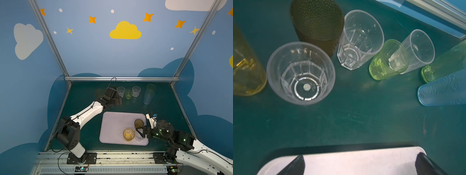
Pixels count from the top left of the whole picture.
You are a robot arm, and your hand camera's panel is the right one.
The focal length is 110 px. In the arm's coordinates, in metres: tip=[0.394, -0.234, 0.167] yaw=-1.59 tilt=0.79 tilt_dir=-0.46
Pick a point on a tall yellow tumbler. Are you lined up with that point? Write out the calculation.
Tall yellow tumbler: at (235, 68)
Spot straight below the gripper: (329, 138)
Error right in the image: about -0.116 m
Error up in the image: about 0.080 m
Image right, in the arm's axes = (cos(yaw), sin(yaw)) = (cos(-1.59), sin(-1.59)) = (-0.019, -1.000)
Image up, in the arm's axes = (-sin(yaw), cos(yaw)) = (1.000, -0.019)
Move = error right * image right + error up * image up = -0.116 * (-0.019, -1.000) + 0.080 * (1.000, -0.019) = (0.082, 0.114) m
Target = tip + move = (0.394, -0.234) + (0.082, 0.114) = (0.476, -0.120) m
Length of the move = sqrt(0.082^2 + 0.114^2) = 0.140 m
Lined up (within 0.02 m)? 0.140 >= 0.02, so no
